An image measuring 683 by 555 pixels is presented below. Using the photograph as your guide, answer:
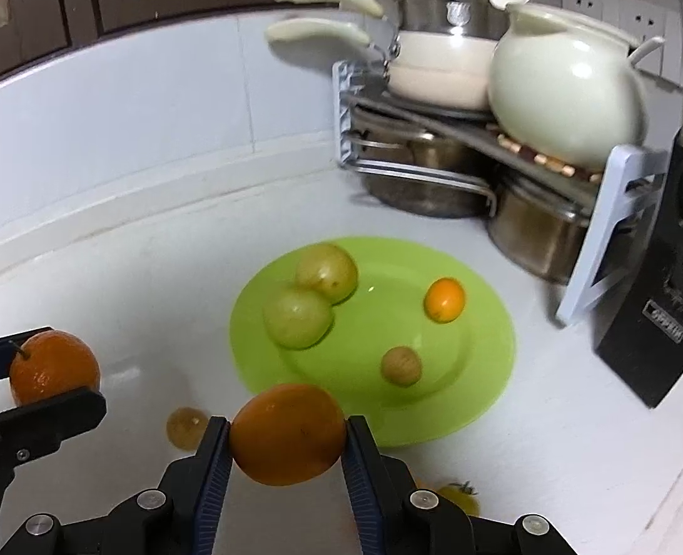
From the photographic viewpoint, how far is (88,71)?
342mm

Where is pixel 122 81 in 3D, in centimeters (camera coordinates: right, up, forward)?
(-25.4, 25.2, 37.3)

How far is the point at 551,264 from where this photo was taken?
13.88 inches

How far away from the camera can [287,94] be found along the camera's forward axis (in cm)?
49.4

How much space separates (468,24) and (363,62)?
17.7cm

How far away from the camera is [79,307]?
0.324 metres

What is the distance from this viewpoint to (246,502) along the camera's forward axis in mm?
189

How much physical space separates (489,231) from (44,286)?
1.743 ft

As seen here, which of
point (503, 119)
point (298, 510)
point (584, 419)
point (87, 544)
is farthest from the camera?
point (503, 119)

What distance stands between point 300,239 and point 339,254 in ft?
0.400

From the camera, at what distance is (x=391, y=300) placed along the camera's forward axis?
32.7 centimetres

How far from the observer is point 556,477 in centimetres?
20.0

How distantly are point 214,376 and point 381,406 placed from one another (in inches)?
4.83

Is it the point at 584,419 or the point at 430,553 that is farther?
the point at 584,419

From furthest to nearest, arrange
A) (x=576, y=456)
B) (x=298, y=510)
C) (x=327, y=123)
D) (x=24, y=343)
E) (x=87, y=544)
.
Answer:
(x=327, y=123), (x=576, y=456), (x=298, y=510), (x=24, y=343), (x=87, y=544)

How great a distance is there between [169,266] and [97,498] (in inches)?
9.95

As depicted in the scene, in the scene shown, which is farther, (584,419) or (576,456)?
(584,419)

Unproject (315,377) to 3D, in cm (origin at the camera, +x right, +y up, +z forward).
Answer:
(-1.7, -6.9, 26.0)

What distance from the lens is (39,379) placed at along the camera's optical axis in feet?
0.332

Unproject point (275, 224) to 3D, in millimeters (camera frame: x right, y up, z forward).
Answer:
(-76, 63, 444)

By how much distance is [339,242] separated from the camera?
37.3cm

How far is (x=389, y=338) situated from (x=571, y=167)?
8.33 inches

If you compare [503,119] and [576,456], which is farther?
[503,119]
